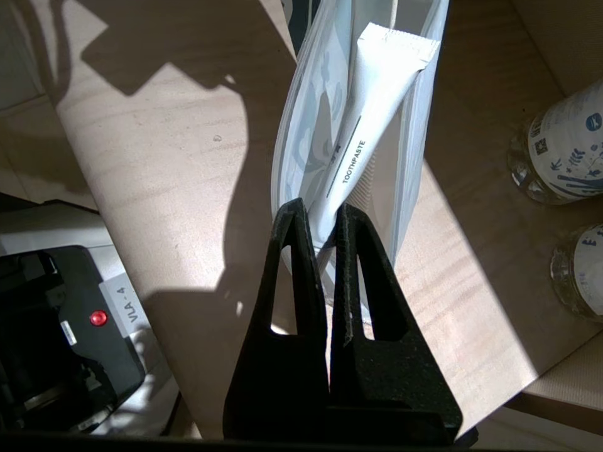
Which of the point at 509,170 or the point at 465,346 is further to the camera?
the point at 509,170

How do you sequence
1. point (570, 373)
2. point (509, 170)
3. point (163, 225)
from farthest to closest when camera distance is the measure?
point (509, 170)
point (570, 373)
point (163, 225)

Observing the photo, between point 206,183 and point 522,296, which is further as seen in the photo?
point 522,296

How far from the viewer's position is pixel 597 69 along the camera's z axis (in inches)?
12.15

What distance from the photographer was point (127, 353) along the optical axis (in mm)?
670

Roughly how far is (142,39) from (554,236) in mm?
321

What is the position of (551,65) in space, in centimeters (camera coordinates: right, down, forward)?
(20.4, -13.2, 33.9)

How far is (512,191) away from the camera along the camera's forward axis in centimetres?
30.8

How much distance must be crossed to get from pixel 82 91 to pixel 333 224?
21.0 cm

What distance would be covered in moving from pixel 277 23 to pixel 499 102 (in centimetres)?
18.1

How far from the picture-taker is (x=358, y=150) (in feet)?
0.33

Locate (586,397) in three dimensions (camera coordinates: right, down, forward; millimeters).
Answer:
(164, 99, 239)

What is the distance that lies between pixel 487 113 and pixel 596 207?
0.377 ft

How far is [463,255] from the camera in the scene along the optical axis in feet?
0.93

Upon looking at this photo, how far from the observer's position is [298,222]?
4.16 inches

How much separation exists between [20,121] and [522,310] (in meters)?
1.06

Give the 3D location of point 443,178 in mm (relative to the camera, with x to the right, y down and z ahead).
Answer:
(100, -34, 292)

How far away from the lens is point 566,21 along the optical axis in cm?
31.3

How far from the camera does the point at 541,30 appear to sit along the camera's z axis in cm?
33.4

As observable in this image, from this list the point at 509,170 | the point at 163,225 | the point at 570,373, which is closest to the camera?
the point at 163,225

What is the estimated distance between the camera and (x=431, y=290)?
0.893 ft

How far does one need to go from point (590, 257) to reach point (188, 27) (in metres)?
0.30

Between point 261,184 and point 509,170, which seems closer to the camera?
point 261,184
